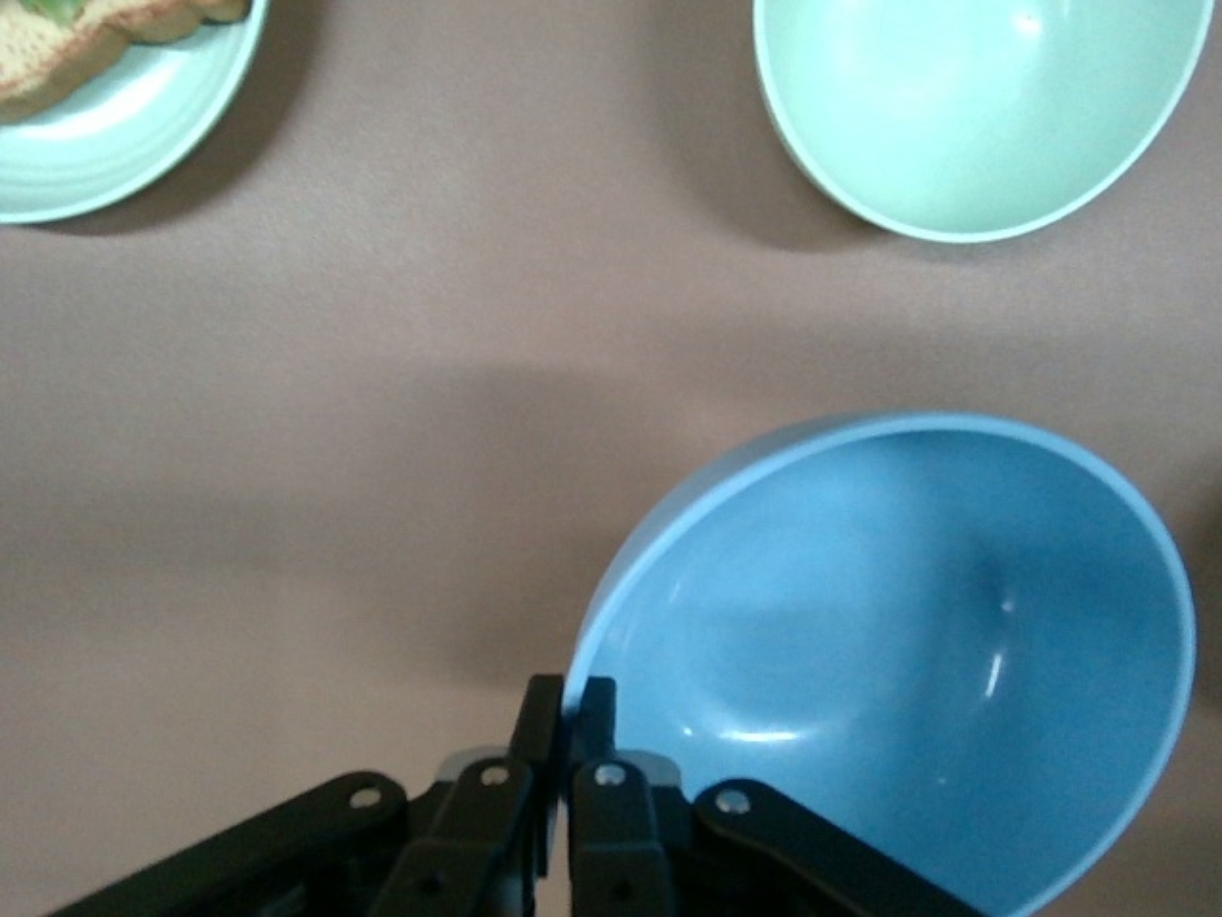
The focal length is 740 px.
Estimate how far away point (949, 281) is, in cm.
28.7
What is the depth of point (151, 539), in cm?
30.2
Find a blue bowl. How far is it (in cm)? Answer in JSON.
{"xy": [913, 621], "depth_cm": 18.8}
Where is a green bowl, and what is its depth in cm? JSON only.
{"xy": [951, 119], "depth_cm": 26.3}
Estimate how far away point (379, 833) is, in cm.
10.6
